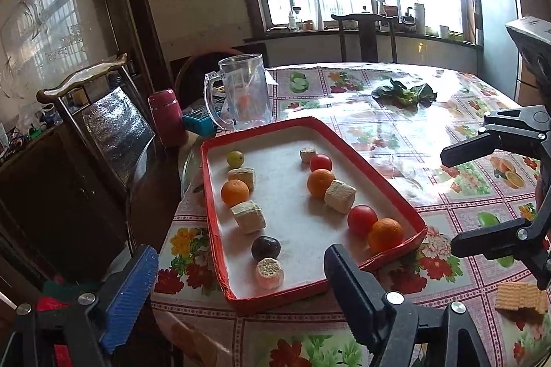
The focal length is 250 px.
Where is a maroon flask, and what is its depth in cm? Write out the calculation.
Location: (166, 115)
Edges: (154, 123), (183, 115)
Size in the image = sqrt((183 - 154)**2 + (123 - 115)**2) = 30 px
True size ~ 7.0 cm
Distance from the camera = focal length * true size / size in the image = 250 * 7.0 / 30 = 58.3 cm
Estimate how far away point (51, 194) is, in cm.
87.2
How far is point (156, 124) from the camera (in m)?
0.543
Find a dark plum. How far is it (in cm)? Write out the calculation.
Location: (266, 247)
Edges: (251, 249), (280, 245)
Size in the image = sqrt((280 - 251)**2 + (249 - 245)**2) = 29 px
True size ~ 2.8 cm
Distance from the camera = focal length * true size / size in the image = 250 * 2.8 / 29 = 24.1 cm
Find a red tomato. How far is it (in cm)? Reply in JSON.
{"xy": [361, 220], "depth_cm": 22.2}
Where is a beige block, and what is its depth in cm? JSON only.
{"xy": [339, 195], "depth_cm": 25.9}
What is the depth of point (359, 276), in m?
0.084
